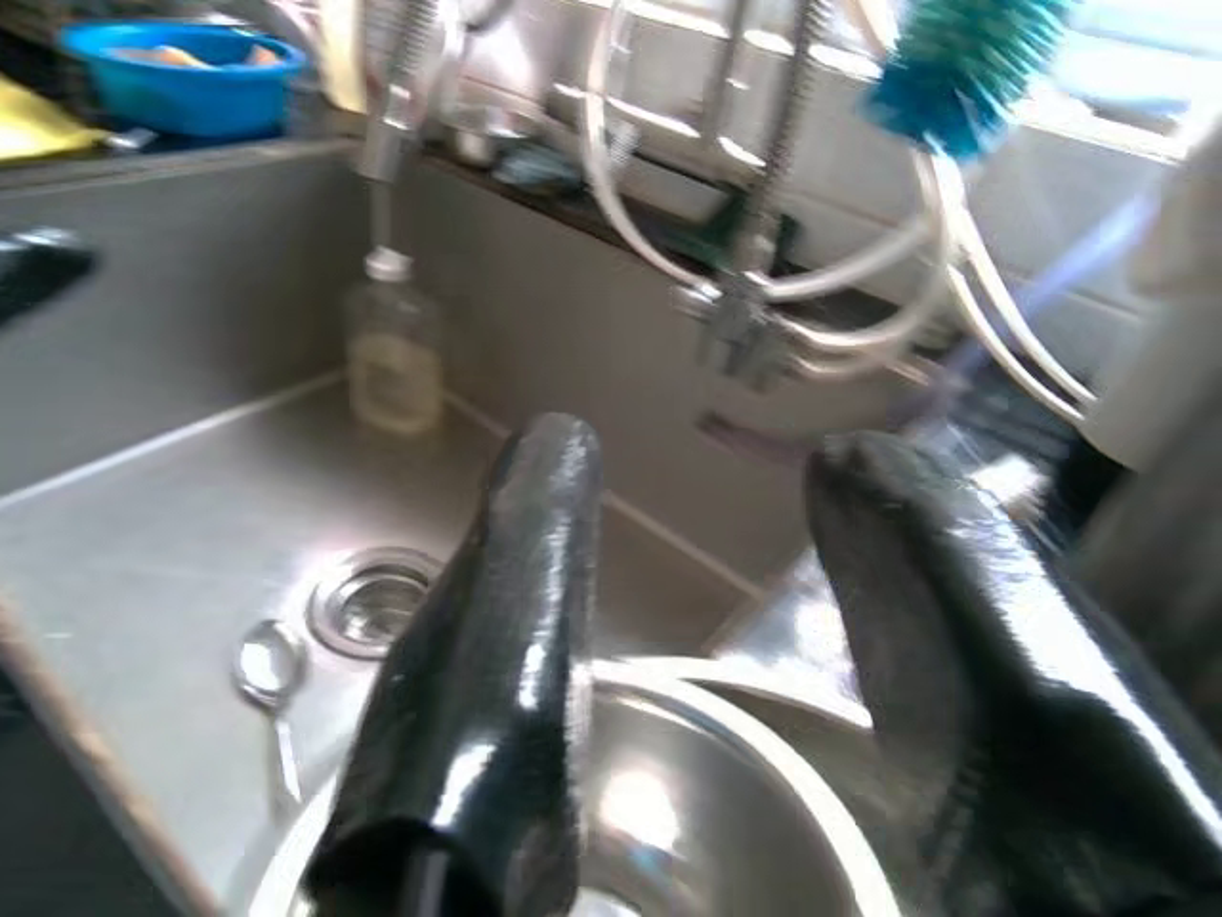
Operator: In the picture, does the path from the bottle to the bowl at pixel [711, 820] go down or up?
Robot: down
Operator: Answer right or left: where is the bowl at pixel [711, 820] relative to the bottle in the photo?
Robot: right
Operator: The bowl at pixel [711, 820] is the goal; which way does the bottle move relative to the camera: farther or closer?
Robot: closer
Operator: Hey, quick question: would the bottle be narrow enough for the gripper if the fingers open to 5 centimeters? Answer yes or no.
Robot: no
